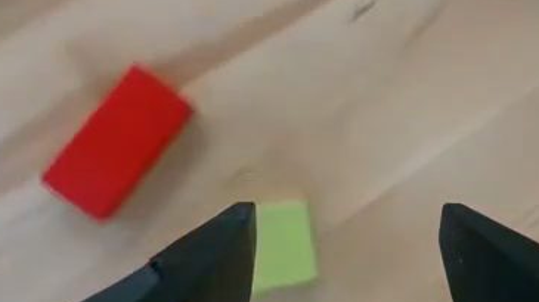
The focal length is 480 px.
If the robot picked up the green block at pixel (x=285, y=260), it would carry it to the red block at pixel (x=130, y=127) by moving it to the left in the frame.
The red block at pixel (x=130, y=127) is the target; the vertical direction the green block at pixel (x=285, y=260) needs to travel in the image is up.
